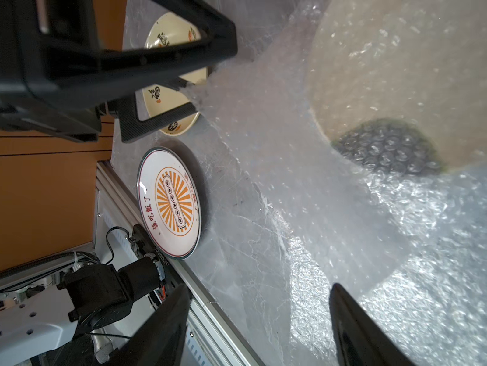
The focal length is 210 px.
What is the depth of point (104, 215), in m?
0.549
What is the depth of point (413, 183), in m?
0.168
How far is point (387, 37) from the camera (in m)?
0.164
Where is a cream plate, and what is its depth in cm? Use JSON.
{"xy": [166, 189], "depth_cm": 36.3}
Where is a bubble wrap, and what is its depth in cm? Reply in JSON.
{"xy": [438, 248], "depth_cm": 16.4}
